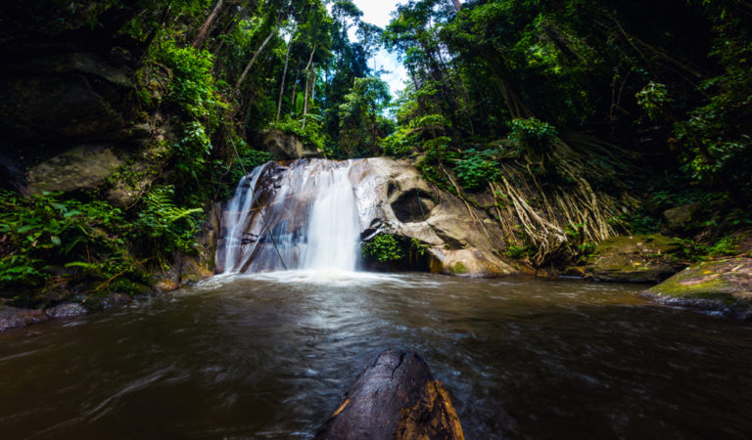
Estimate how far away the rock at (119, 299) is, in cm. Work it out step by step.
Opposite edges: (102, 303), (132, 298)
Real size: about 38.4 cm
Size in pixels = sqrt((132 - 102)^2 + (303 - 298)^2) = 30 px
Focal length: about 250 px
Distance = focal length * real size / size in pixels = 250 * 38.4 / 30 = 320.0 cm
